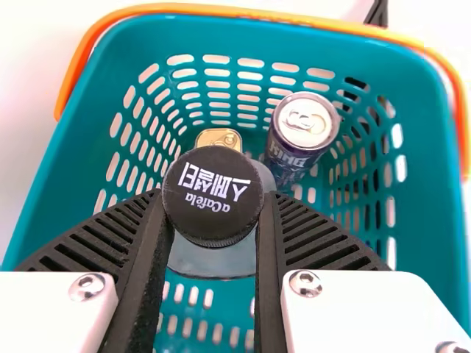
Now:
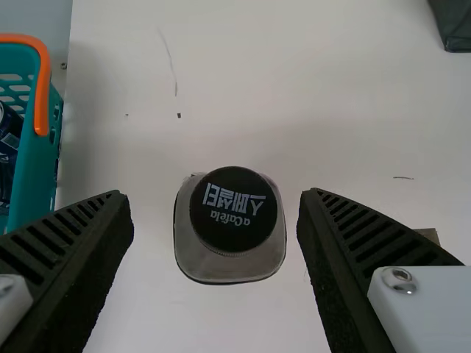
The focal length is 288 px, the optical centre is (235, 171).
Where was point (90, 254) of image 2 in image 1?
on the gripper
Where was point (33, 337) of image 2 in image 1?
on the gripper
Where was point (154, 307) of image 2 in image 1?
out of view
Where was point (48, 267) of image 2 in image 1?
on the gripper
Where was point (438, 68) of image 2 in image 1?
out of view
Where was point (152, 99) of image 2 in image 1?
out of view
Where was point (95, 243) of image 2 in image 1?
on the gripper
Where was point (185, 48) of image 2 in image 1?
out of view
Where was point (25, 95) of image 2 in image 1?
hidden
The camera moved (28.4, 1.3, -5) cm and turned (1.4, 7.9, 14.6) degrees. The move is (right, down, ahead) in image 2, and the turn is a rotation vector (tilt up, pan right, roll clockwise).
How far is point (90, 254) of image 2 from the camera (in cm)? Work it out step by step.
In image 1: it moves with the camera, so can't triangulate
Estimated depth ≈ 8.2 cm
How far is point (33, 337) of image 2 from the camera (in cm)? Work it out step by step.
In image 1: it moves with the camera, so can't triangulate
Estimated depth ≈ 5.8 cm
